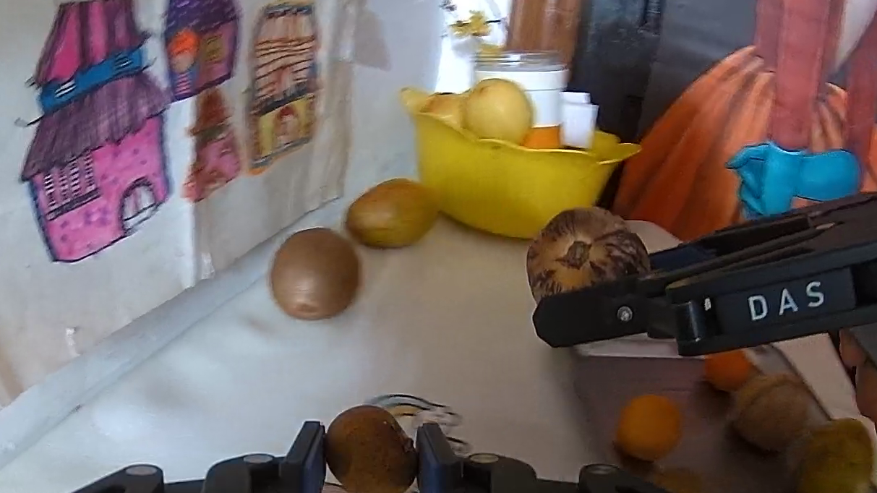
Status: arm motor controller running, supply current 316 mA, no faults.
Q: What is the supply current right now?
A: 316 mA
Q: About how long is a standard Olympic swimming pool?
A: A standard Olympic swimming pool is 50 metres long.
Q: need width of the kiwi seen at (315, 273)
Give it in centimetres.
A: About 5.6 cm across.
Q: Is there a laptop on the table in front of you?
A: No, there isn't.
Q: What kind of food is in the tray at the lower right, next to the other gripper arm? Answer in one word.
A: Fruit
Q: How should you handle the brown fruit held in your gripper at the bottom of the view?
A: Grip it gently to avoid bruising it.
